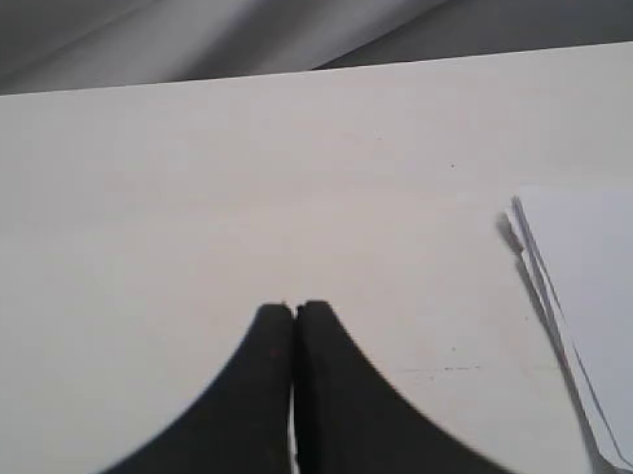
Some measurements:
Operator: Judge whether the paper seen at [628, 325] lies more than 600mm away from the camera. Write 1 for yes and 0 for no.
Robot: 0
Operator: Give the depth of point [189, 377] relative to the camera.
Robot: Around 342mm.
Operator: Is point [31, 354] nearer to the camera than point [193, 241], or the other way round?
Robot: Point [31, 354].
Operator: Checking: how far is point [177, 277] from my camera right now?
Robot: Around 408mm.
